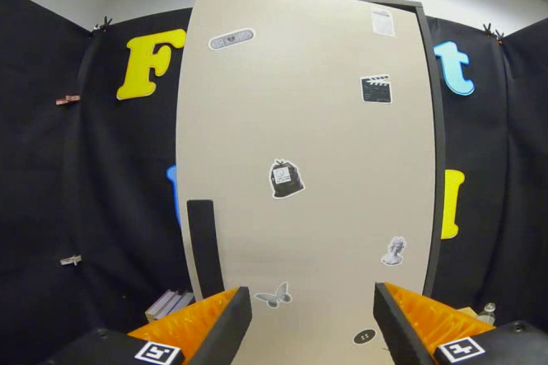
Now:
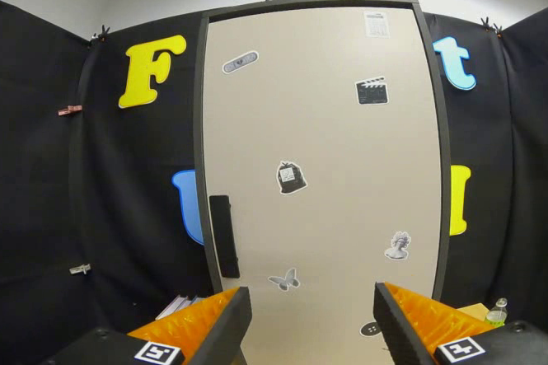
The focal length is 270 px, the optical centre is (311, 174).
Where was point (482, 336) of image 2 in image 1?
on the gripper
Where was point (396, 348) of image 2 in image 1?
on the gripper
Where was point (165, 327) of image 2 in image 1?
on the gripper
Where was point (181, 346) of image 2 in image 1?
on the gripper
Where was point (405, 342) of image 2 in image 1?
on the gripper
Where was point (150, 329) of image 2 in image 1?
on the gripper
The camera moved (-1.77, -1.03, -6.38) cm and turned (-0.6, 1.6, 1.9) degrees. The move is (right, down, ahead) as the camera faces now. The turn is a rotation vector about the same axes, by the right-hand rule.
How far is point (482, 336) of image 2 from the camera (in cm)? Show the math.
In image 1: it moves with the camera, so can't triangulate
Depth: about 6.4 cm
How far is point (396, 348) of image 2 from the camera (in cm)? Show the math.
In image 1: it moves with the camera, so can't triangulate
Depth: about 9.2 cm
